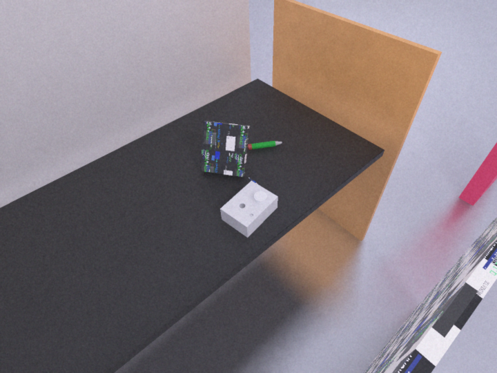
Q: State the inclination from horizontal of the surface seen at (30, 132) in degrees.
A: 90
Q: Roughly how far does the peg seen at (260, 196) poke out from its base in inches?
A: 0.5
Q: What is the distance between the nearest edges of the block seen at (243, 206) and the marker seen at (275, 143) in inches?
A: 7.0
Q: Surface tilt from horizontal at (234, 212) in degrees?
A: 1
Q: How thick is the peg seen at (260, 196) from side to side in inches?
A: 1.4
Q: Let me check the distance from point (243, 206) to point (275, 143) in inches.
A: 11.7
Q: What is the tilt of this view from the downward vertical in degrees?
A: 42
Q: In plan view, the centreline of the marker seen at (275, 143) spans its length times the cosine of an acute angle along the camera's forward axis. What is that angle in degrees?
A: 83
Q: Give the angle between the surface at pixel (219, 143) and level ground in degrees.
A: 56
